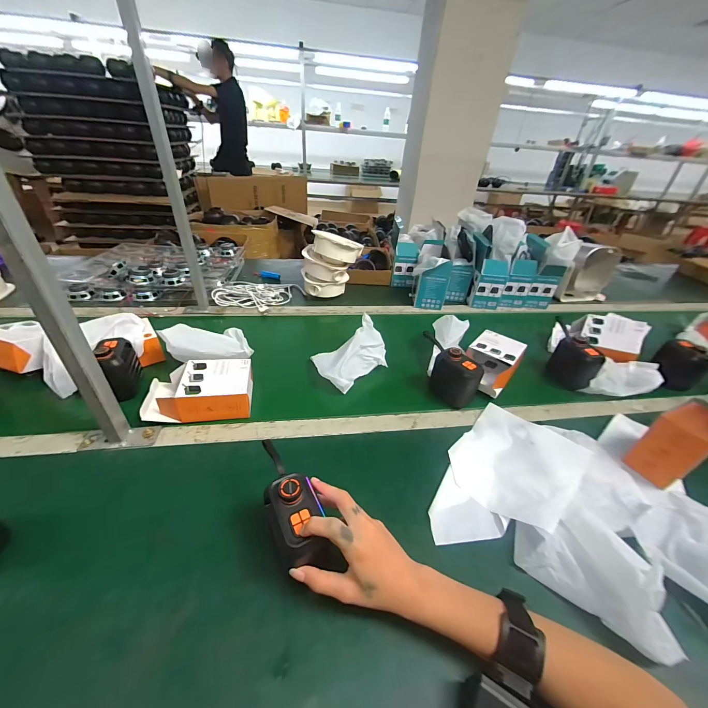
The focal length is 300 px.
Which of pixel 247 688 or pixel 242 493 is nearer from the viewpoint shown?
pixel 247 688

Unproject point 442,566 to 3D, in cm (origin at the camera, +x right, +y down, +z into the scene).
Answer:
(10.9, 26.3, 37.2)

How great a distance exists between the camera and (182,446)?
1.594ft

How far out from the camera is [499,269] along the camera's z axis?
35.90 inches

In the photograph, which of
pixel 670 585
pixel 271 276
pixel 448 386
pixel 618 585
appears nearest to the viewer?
pixel 618 585

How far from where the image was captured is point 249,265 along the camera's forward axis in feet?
6.140

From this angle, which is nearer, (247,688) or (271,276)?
(247,688)

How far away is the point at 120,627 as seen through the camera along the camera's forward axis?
0.995 ft

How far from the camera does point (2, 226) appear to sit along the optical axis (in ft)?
0.965

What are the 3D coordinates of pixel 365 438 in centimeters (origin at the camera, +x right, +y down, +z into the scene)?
(1.9, 14.6, 51.8)

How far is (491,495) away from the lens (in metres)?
0.446

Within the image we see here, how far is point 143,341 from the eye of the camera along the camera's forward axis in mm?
622

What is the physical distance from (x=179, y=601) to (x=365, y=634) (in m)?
0.202

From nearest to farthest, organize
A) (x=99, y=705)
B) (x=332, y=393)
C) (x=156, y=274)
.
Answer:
(x=99, y=705), (x=332, y=393), (x=156, y=274)

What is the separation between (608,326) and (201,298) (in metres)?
1.054

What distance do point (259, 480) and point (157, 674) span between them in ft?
0.641

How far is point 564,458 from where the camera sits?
0.483 meters

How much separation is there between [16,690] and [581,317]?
1.113m

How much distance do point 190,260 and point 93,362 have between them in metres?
0.417

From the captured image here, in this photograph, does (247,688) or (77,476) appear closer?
(247,688)

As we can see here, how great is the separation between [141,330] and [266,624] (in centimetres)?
57.1

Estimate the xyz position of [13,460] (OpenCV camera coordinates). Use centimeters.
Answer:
(-50.4, 15.7, 44.4)

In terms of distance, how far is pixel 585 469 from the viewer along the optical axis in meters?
0.474
